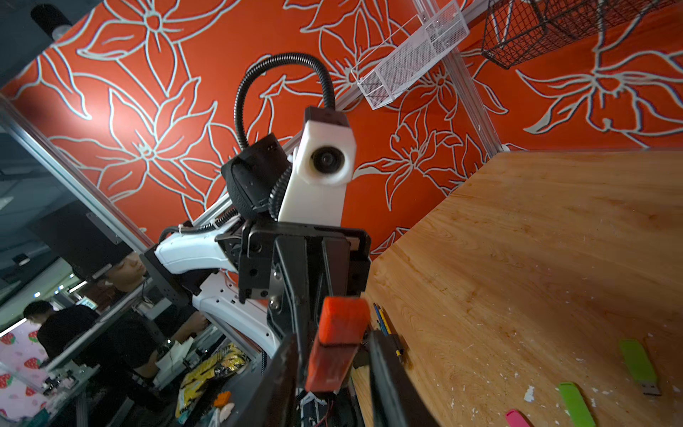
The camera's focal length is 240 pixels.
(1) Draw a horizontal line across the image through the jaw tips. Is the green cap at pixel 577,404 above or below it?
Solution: The green cap at pixel 577,404 appears below the jaw tips in the image.
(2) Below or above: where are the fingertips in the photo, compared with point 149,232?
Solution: The fingertips appear below point 149,232 in the photo.
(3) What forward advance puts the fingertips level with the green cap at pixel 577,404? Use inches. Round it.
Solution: 3 inches along the approach axis.
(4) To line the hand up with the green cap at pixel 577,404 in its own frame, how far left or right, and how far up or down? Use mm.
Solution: In the gripper frame, pointing the fingers straight at the green cap at pixel 577,404 calls for a shift of 272 millimeters to the right and 216 millimeters down.
